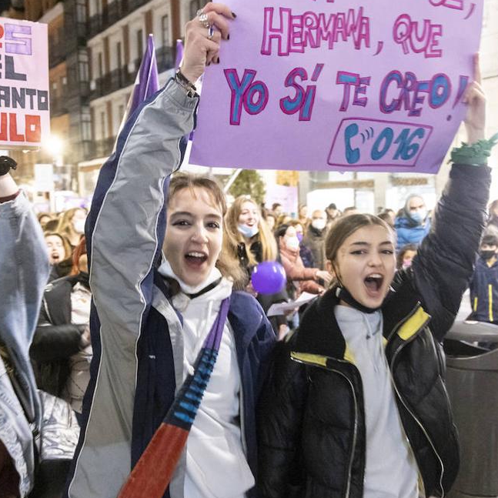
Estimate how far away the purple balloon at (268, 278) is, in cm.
569.9
